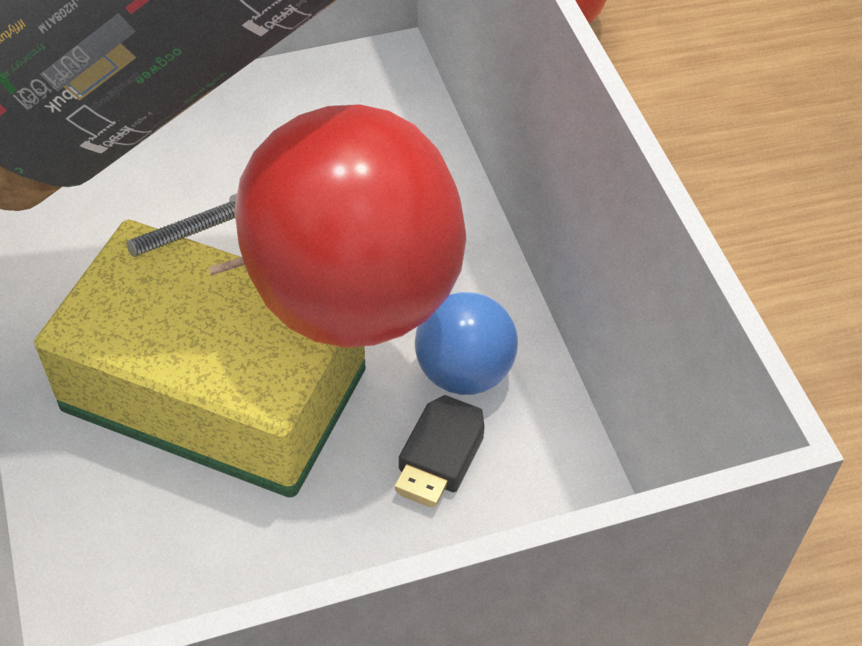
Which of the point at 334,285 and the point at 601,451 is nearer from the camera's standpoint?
the point at 334,285

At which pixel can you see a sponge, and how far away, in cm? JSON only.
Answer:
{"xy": [195, 363], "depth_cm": 38.9}

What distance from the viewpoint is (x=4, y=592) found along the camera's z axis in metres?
0.365

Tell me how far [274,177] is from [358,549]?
0.392ft

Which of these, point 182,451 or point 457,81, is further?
point 457,81

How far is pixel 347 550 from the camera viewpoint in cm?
39.5

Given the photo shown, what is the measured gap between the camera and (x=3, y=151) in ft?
1.124

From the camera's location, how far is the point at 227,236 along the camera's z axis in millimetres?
471

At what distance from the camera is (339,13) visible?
0.523m

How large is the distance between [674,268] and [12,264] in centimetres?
24.8

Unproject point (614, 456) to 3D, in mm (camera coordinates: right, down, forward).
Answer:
(59, 43, 417)

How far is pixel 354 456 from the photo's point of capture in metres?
0.415

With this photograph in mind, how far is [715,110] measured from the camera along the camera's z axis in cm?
51.8

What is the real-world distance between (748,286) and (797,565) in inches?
4.31

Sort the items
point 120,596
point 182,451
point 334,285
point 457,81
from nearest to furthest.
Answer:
1. point 334,285
2. point 120,596
3. point 182,451
4. point 457,81

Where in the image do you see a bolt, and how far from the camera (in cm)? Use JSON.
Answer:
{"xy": [182, 228], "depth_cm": 41.5}

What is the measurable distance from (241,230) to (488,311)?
90 millimetres

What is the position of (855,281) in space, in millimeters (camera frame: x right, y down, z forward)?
(153, -15, 466)

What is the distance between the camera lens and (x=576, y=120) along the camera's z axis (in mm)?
379
